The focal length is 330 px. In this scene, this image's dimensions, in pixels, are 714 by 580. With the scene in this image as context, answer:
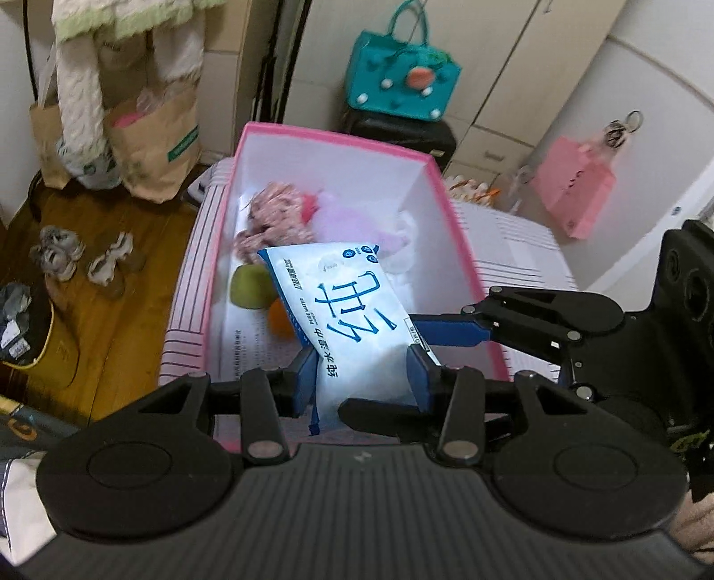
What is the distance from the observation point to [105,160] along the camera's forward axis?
78.7 cm

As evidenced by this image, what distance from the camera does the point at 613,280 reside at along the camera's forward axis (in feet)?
2.828

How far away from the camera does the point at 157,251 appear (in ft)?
3.240

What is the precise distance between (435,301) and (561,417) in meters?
0.252

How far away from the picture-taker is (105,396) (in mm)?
680

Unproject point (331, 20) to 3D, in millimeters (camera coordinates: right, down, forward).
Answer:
(-82, -732, 751)

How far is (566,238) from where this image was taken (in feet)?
3.343

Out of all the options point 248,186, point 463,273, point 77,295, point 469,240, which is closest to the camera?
point 463,273

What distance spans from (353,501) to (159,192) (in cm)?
110.2

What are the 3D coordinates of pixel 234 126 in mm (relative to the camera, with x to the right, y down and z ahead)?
(-480, -569, 1123)

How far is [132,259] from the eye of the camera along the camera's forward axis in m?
0.907

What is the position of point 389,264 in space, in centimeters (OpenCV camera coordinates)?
(3.2, -1.1, 35.7)

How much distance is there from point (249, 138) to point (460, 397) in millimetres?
305

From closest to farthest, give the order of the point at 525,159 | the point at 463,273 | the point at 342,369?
the point at 342,369 → the point at 463,273 → the point at 525,159

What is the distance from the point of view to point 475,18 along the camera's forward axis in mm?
757

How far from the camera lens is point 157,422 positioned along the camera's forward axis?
6.1 centimetres

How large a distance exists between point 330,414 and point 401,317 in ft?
0.208

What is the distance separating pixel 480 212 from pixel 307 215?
1.013 ft

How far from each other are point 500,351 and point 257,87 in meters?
1.322

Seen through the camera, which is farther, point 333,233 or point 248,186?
point 248,186

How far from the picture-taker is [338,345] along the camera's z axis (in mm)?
157

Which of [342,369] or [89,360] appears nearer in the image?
[342,369]

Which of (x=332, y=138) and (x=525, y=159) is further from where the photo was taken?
(x=525, y=159)
